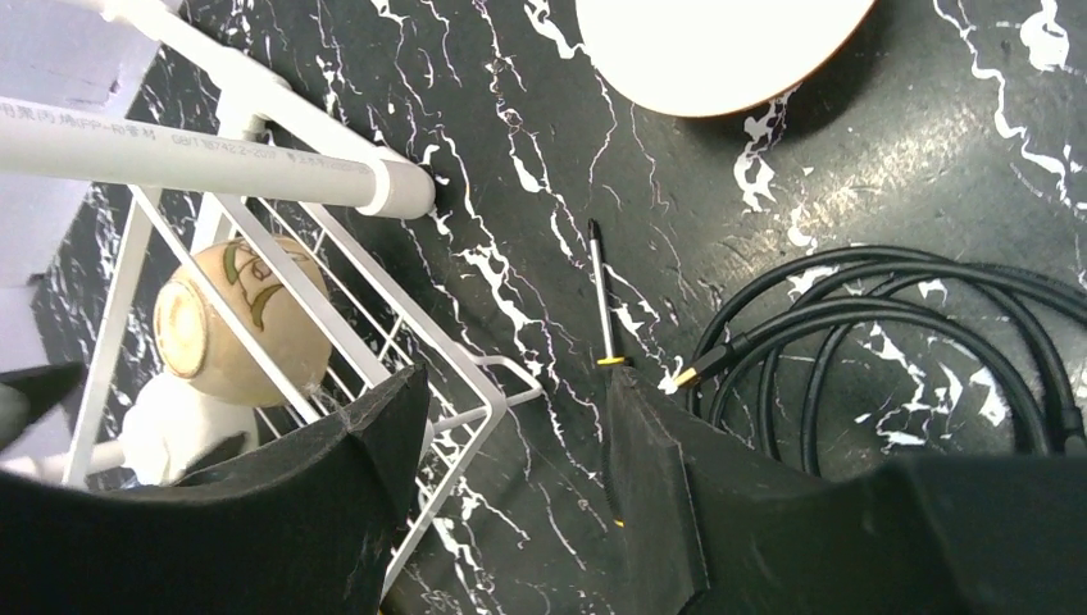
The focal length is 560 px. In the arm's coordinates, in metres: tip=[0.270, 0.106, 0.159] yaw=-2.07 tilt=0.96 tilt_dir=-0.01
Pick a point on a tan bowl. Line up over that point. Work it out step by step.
Tan bowl: pixel (205, 355)
Going straight down, the gripper lands at: (694, 332)
Offset right in the image ~ -0.247 m
Offset up in the image ~ -0.015 m
Image right, in the arm's axes = (cos(yaw), sin(yaw)) = (cos(-2.07), sin(-2.07)) = (-0.479, -0.878)
Image up, in the arm's axes = (-sin(yaw), cos(yaw)) = (0.878, -0.479)
Move = offset right * image right + offset up * image up = -0.247 * (-0.479, -0.878) + (-0.015) * (0.878, -0.479) = (0.105, 0.224) m
Target = tip + move = (0.270, 0.106) + (0.105, 0.224) = (0.375, 0.330) m
Distance to move = sqrt(0.105**2 + 0.224**2) = 0.247 m
Already lined up (within 0.02 m)? 0.247 >= 0.02, so no
